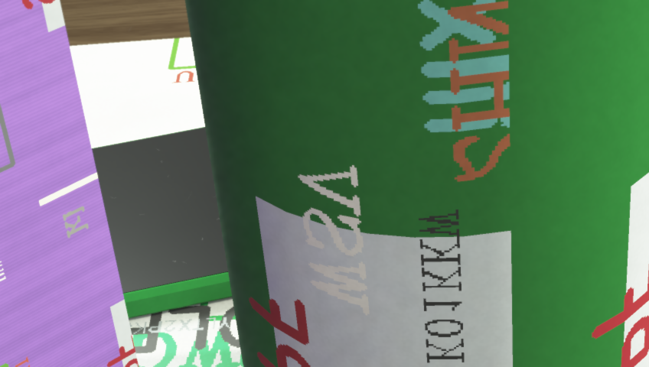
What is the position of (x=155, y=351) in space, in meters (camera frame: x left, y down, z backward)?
(0.043, 0.042, -0.349)

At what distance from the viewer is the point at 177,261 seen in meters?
0.36

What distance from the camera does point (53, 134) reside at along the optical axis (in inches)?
7.54

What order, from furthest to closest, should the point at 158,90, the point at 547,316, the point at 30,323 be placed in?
the point at 158,90 → the point at 547,316 → the point at 30,323

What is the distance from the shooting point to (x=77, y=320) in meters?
0.21

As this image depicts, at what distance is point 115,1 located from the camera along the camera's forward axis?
202.0 centimetres

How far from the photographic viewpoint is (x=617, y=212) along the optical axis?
227 millimetres

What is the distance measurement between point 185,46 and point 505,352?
0.27m

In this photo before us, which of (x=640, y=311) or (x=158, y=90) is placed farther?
(x=158, y=90)

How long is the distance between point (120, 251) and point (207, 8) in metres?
0.16

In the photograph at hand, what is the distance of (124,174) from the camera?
1.321 feet

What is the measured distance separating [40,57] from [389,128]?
5.4 cm

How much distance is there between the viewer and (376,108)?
0.680 ft

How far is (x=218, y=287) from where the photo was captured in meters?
0.36

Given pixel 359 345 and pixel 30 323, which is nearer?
pixel 30 323

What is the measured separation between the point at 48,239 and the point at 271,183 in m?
0.04

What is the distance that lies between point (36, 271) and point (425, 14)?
2.64 inches

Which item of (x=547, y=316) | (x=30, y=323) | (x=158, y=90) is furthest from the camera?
(x=158, y=90)

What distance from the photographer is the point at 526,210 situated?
21.8cm

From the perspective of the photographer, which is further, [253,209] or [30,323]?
[253,209]

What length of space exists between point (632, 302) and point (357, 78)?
0.234 ft

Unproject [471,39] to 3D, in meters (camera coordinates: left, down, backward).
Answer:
(-0.021, -0.021, -0.199)

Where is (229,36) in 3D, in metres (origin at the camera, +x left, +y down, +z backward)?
(0.015, -0.023, -0.217)
